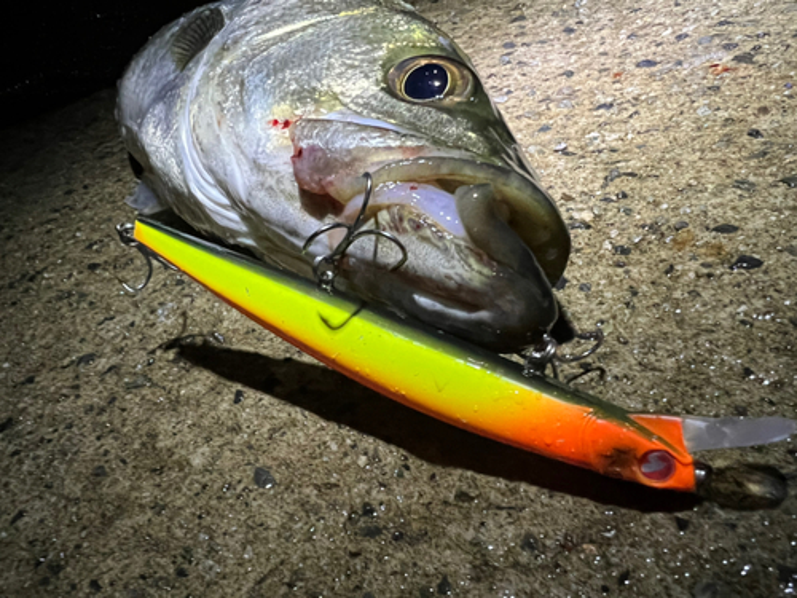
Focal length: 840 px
Say how far the treble hook at <348, 241> is from the fishing lure at <463, 375>. (Unit: centimeters) Format: JSON
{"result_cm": 3.6}
distance camera the fishing lure
(Unit: centimeters) Format: JSON
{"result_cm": 16.4}
How wide does the treble hook at <348, 241> measure? (Unit: centimeters) Format: JSON
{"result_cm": 1.7}
Please estimate the real-world length of the fishing lure, taking its longest visible dimension. (Unit: centimeters) Format: JSON
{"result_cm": 13.8}
